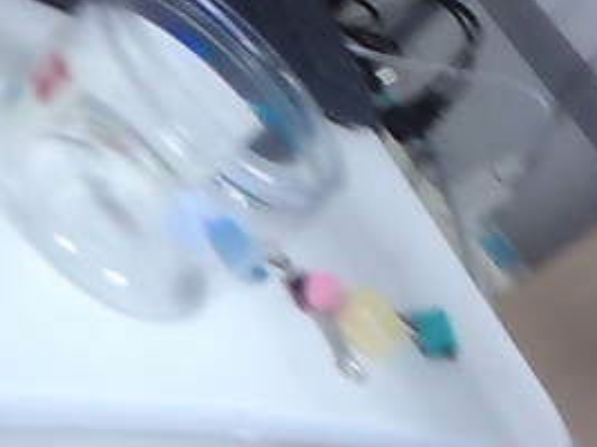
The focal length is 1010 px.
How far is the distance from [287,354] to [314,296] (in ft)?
0.136

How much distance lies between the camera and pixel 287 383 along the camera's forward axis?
36.4 centimetres

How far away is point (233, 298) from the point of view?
1.226ft

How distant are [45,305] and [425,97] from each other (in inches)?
23.53

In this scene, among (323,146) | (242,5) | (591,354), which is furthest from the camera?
(591,354)

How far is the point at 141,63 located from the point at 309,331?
160mm

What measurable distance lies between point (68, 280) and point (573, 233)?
0.625 meters

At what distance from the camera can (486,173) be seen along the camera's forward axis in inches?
31.73

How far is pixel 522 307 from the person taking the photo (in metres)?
0.750

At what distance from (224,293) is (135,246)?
61mm

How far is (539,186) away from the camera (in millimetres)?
876

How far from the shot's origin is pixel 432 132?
82.4cm

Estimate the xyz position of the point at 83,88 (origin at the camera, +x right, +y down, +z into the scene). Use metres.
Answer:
(-0.060, -0.038, 0.284)

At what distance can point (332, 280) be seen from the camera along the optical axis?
430 millimetres

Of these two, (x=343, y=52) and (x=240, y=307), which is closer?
(x=240, y=307)

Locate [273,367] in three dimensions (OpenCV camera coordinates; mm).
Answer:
(-9, 52, 363)

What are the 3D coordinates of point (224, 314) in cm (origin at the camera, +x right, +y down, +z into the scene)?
(-2.6, 3.2, 36.2)

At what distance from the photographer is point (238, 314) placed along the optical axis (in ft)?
1.211

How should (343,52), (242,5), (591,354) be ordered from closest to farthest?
1. (242,5)
2. (343,52)
3. (591,354)

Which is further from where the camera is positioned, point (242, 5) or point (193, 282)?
point (242, 5)

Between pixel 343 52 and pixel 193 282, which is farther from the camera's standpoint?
pixel 343 52

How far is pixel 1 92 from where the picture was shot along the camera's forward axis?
34.0 centimetres

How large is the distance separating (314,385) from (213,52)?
5.03 inches
